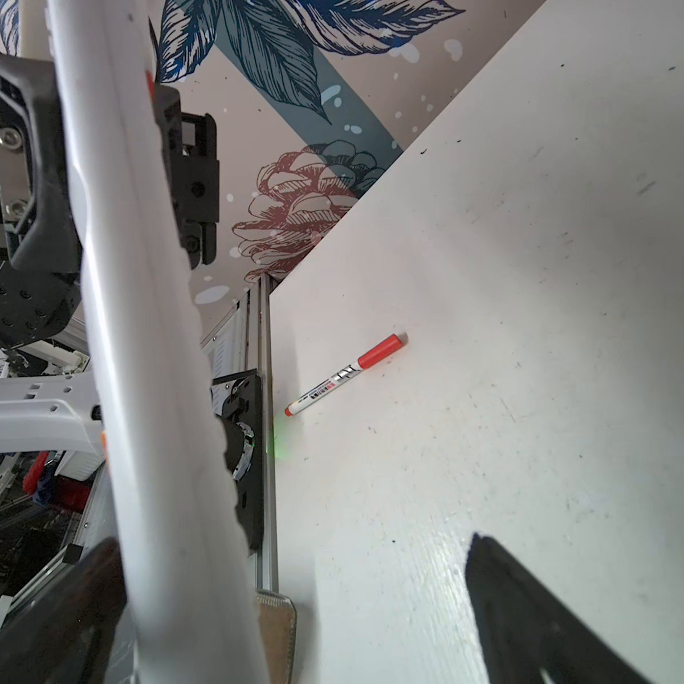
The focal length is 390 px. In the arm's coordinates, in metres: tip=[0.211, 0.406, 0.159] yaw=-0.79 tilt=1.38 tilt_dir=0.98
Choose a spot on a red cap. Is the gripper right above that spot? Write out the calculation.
Red cap: pixel (391, 343)
Spot straight below the gripper: (296, 555)
Error right in the image: about -0.030 m (measured in the arm's xy plane; from this camera angle, the point appears right of the landing spot)
Error up in the image: about 0.196 m
Image right, in the arm's axes = (cos(yaw), sin(yaw)) = (cos(-0.79), sin(-0.79)) = (0.704, -0.710)
Image up, in the arm's axes = (-sin(yaw), cos(yaw)) = (0.710, 0.704)
Move = error right * image right + error up * image up = -0.030 * (0.704, -0.710) + 0.196 * (0.710, 0.704) = (0.118, 0.159) m
Goal = tip + move = (0.211, 0.406) + (0.118, 0.159) = (0.329, 0.565) m
Distance to move = sqrt(0.118^2 + 0.159^2) = 0.198 m
Lined up (within 0.02 m)? 0.198 >= 0.02, so no
